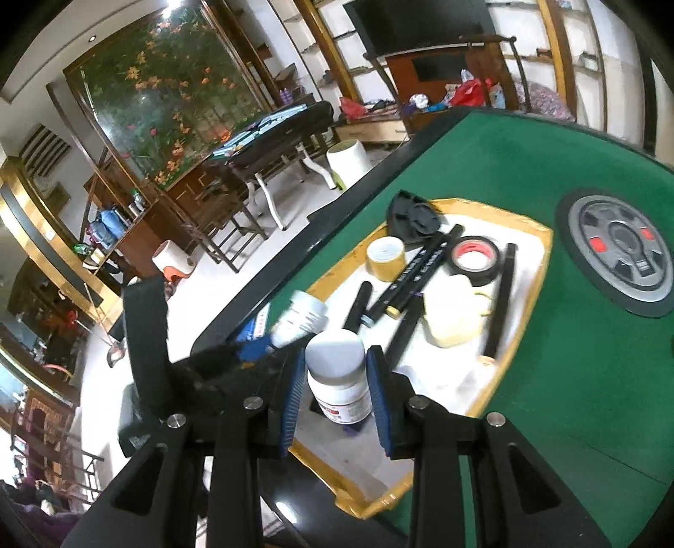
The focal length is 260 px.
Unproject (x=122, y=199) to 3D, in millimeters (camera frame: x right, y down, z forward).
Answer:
(-2181, -870, 1879)

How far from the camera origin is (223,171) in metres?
1.47

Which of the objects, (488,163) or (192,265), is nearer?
(488,163)

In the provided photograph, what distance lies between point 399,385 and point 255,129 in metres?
2.09

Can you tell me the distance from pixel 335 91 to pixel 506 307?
10.076ft

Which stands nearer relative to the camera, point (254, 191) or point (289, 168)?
point (254, 191)

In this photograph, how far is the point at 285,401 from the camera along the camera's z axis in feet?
0.26

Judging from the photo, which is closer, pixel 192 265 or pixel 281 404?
pixel 281 404

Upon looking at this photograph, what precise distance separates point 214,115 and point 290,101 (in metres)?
0.98

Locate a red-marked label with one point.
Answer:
[343, 411]

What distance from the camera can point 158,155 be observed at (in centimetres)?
201.0

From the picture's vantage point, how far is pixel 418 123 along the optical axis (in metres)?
1.25

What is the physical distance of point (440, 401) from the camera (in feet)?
0.59

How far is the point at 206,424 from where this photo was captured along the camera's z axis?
0.07 m

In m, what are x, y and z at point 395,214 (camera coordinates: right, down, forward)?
(0.067, -0.077, 0.276)

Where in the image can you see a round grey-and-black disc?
(619, 251)

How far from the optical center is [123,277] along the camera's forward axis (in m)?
2.26

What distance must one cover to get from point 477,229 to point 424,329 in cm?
13.4

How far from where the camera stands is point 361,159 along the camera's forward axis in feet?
5.43
